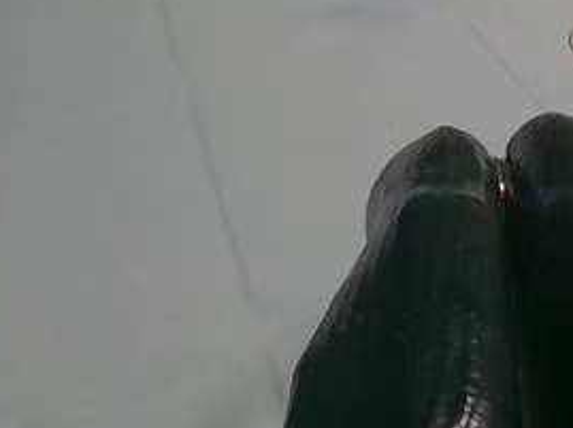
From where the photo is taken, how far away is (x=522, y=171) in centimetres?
8.5

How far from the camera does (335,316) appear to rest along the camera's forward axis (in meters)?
0.070

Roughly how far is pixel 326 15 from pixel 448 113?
8.0 cm

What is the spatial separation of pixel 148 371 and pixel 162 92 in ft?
0.379

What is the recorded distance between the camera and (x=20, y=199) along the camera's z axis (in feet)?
0.843

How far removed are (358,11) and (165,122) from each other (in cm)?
9.3

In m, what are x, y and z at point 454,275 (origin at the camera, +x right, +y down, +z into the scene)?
(0.013, 0.005, 0.066)

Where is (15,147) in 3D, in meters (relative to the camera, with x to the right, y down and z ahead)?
(-0.081, -0.021, 0.276)

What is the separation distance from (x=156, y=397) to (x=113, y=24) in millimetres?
176

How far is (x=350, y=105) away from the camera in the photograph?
0.912 feet

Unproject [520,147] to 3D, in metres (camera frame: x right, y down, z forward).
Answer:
(0.025, -0.007, 0.091)

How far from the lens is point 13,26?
336 millimetres

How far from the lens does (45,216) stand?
25.0 cm

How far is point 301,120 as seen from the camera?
274 millimetres

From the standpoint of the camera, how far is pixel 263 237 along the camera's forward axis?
23.5 centimetres

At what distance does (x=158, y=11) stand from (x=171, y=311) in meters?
0.157

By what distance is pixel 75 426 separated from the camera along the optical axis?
0.647ft
